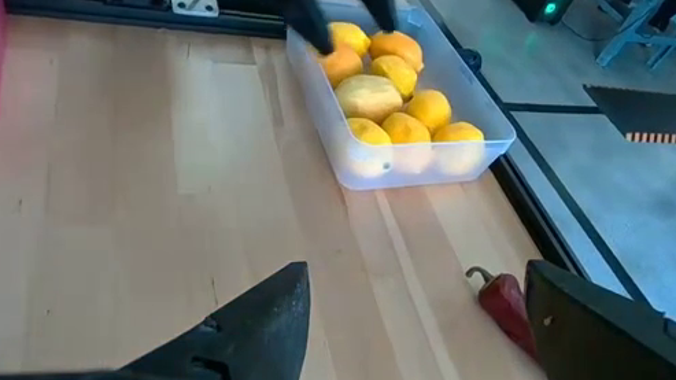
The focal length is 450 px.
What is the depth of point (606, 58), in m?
3.161
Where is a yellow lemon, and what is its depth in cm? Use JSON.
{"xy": [391, 67], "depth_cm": 49.9}
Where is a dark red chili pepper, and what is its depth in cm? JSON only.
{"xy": [501, 295], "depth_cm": 36.5}
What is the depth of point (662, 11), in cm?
318.1
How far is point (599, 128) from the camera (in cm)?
254.5
